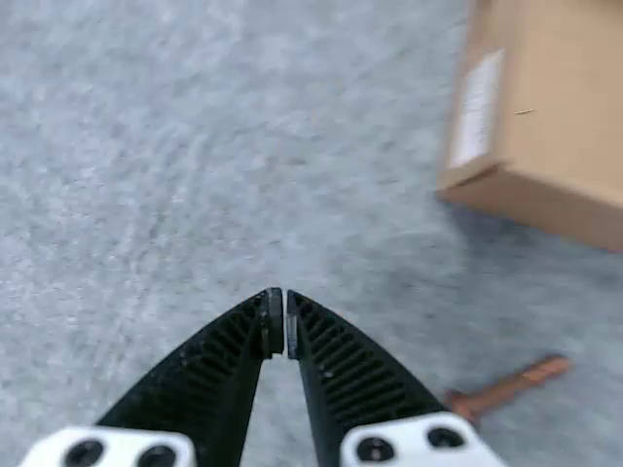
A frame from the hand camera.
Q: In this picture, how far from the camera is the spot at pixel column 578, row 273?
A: 232 mm.
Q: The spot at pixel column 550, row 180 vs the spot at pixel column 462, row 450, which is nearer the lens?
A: The spot at pixel column 462, row 450.
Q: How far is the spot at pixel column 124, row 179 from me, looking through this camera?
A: 219 mm.
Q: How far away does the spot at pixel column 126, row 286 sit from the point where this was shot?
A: 211 mm.
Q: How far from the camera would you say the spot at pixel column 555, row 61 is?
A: 248 mm.
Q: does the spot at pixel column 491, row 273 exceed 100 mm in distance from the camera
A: Yep.
